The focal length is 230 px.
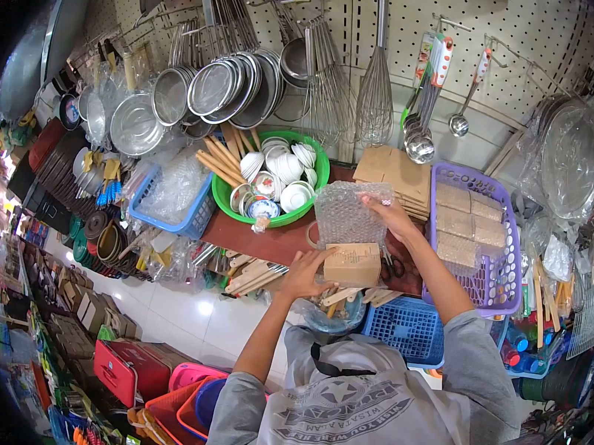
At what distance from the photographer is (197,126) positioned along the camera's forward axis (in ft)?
1.925

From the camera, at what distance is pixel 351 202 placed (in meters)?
0.472

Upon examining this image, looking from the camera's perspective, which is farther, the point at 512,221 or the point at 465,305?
the point at 512,221

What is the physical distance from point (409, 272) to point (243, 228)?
528mm

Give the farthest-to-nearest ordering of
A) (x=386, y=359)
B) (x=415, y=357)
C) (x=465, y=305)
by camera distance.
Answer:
1. (x=415, y=357)
2. (x=386, y=359)
3. (x=465, y=305)

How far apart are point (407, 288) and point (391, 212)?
27.0cm

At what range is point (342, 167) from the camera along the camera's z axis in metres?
0.824

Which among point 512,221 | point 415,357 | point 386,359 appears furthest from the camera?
point 415,357

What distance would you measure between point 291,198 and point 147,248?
93.1 cm

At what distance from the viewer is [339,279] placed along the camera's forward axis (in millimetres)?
531

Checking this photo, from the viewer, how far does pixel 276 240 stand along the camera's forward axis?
27.78 inches

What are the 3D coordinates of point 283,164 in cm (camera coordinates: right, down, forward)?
(-3.9, -16.1, 61.8)

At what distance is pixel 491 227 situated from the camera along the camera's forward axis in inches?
19.92

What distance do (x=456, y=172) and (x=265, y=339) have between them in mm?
750

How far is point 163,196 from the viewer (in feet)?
2.138

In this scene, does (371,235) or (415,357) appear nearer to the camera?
(371,235)

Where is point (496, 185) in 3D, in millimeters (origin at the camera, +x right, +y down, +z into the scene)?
(691, -135, 563)

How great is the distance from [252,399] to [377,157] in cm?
66.4

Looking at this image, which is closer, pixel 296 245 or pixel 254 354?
pixel 254 354

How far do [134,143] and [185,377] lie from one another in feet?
3.879

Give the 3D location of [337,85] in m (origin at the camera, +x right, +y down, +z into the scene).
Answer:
(0.098, -0.354, 0.506)

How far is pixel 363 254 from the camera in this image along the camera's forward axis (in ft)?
1.728

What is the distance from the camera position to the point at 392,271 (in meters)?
0.599
